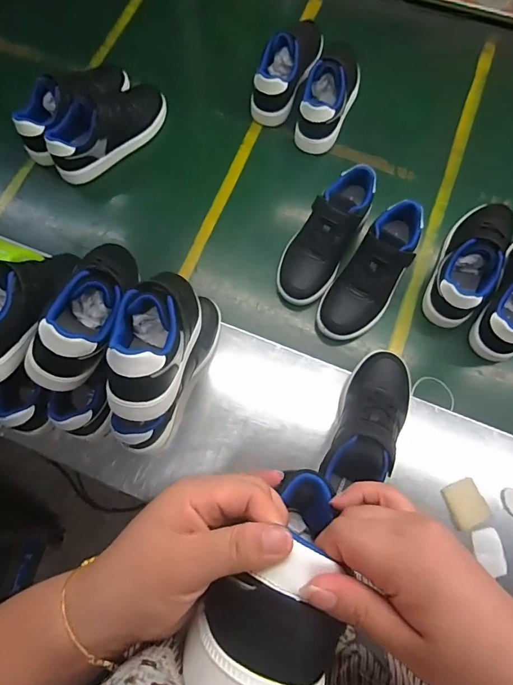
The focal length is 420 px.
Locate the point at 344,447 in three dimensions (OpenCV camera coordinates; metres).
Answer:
(0.100, 0.119, 0.480)

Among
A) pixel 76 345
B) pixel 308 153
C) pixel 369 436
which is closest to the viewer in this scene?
pixel 76 345

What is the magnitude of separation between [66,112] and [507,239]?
70.8 cm

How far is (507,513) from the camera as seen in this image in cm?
53.5

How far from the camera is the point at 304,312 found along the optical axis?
65.8 cm

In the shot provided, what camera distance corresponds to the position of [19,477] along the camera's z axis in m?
1.344

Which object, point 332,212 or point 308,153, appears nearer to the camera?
point 332,212

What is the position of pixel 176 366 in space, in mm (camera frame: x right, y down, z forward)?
(-86, 26, 454)

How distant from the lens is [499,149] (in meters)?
0.876

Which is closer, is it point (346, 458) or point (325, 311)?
point (346, 458)

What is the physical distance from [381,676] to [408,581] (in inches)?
4.52

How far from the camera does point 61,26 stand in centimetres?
95.7

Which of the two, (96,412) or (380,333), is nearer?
(96,412)

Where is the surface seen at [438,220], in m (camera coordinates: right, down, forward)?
(0.303, -0.203, 0.702)

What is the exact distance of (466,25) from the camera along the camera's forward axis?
0.834 m

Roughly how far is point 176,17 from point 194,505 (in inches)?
47.25

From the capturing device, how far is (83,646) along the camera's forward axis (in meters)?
0.204

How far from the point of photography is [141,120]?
71.9 centimetres

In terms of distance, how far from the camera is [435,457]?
1.842 feet

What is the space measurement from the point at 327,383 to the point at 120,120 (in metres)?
0.543

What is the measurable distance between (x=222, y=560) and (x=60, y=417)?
1.216ft

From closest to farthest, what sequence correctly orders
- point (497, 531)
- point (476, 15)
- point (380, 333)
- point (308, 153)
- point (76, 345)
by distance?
point (76, 345) → point (497, 531) → point (380, 333) → point (308, 153) → point (476, 15)

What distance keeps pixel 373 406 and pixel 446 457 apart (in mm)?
146
